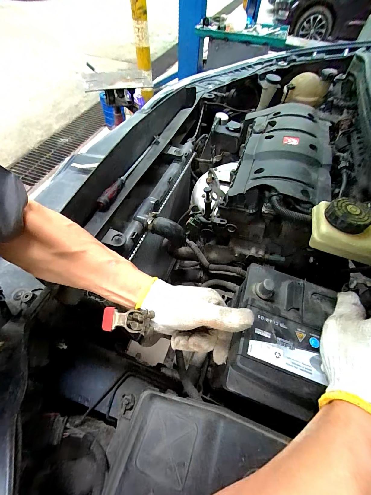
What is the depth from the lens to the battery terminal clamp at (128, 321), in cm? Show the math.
Edges: (101, 323), (153, 328)
True span across the line of sight ~ 6.9 cm
Span in the image = sqrt((153 - 101)**2 + (328 - 323)**2) = 52 px
Focal length ~ 220 px
Depth = focal length * true span / span in the image = 220 * 6.9 / 52 = 29.2 cm
